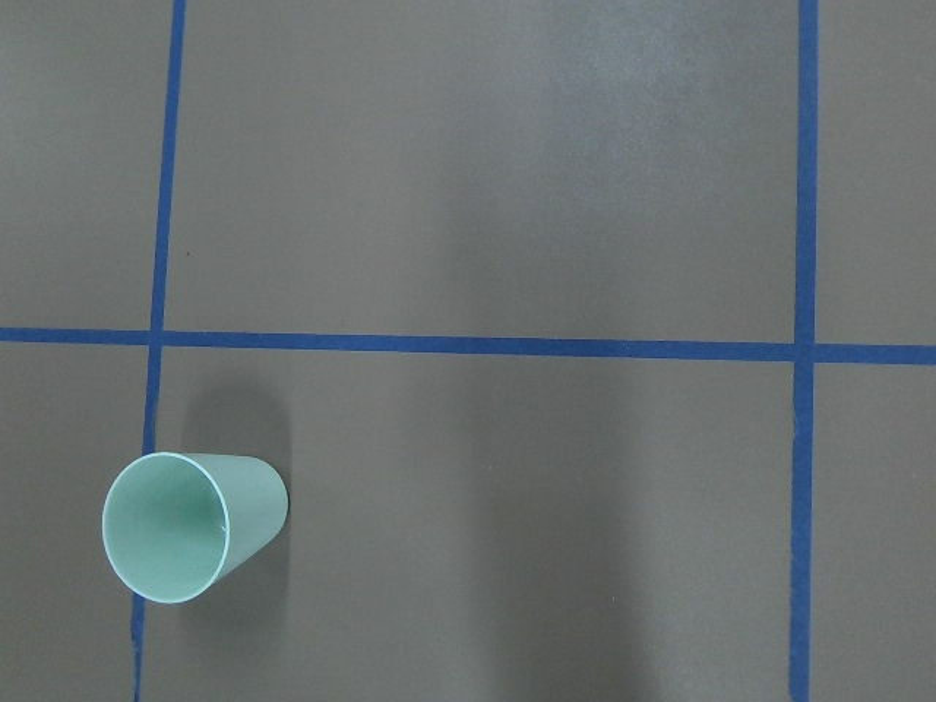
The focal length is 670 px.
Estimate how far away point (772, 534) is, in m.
0.367
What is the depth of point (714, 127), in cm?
38.5
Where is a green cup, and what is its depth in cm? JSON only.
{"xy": [186, 515], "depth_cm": 41.9}
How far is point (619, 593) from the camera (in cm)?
38.3
